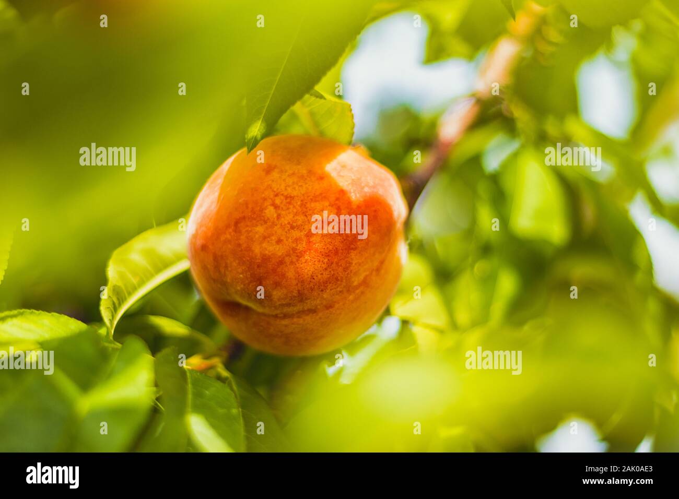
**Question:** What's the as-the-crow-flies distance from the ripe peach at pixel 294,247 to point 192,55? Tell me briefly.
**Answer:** ~5.8 cm

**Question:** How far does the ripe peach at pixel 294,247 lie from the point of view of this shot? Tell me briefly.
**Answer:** Maybe 23.7 cm.

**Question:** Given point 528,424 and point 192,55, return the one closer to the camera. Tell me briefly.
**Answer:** Point 192,55, I think.

